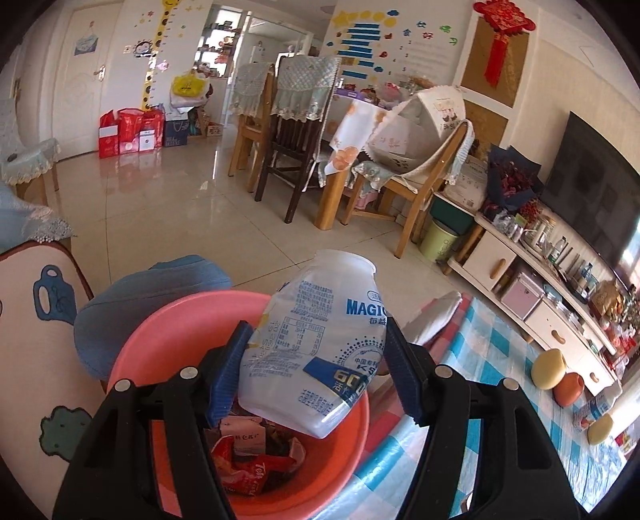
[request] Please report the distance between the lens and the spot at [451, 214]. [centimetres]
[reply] About 136.9 centimeters.
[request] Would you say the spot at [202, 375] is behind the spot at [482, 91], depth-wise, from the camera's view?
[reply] No.
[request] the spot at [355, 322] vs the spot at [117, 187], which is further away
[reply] The spot at [117, 187].
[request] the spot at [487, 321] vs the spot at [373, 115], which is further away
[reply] The spot at [373, 115].
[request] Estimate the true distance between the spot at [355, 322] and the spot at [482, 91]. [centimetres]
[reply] About 192.4 centimeters.
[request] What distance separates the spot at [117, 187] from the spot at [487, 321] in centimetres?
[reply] About 210.8 centimeters.
